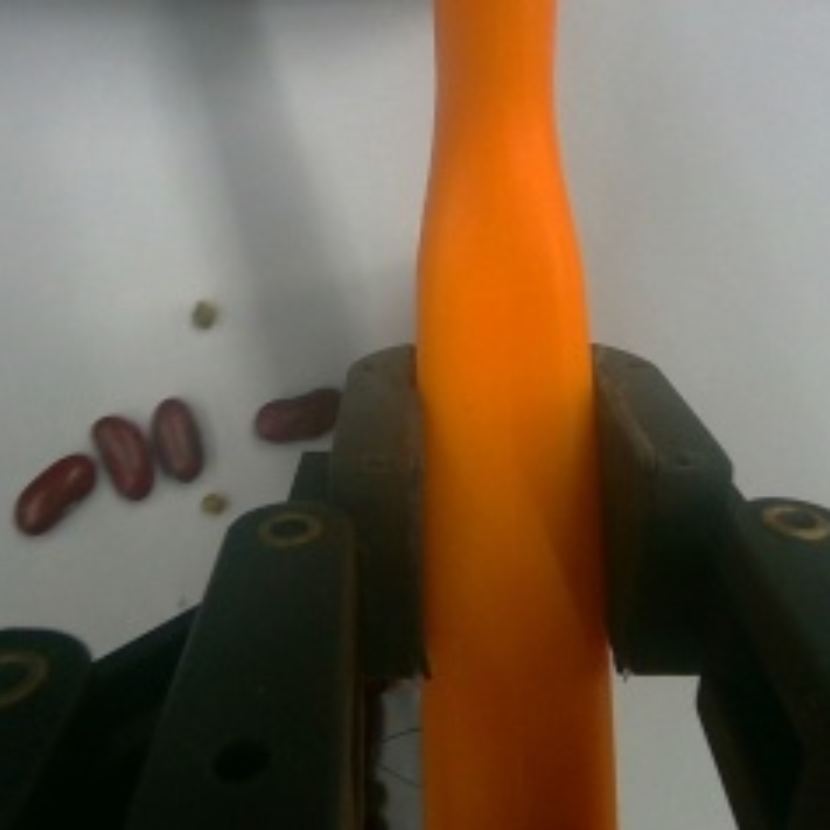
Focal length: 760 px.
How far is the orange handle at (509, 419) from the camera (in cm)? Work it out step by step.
True span ≈ 1.8 cm
Opposite edges: (426, 421), (590, 419)
Apparent span = sqrt((590 - 426)^2 + (421 - 419)^2) = 164 px
Depth = focal length * true span / apparent span = 760 * 1.8 / 164 = 8.3 cm
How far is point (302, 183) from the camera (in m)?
0.152
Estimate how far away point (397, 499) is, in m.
0.074
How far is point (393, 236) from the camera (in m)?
0.156
